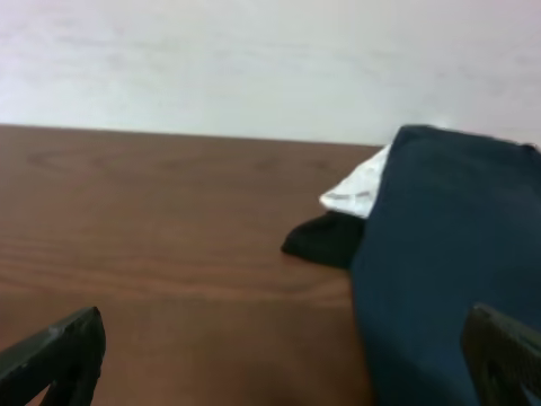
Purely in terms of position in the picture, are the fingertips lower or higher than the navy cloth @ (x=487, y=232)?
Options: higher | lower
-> lower
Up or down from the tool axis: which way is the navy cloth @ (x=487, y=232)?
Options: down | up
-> down
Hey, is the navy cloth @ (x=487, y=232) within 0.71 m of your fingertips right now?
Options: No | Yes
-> Yes
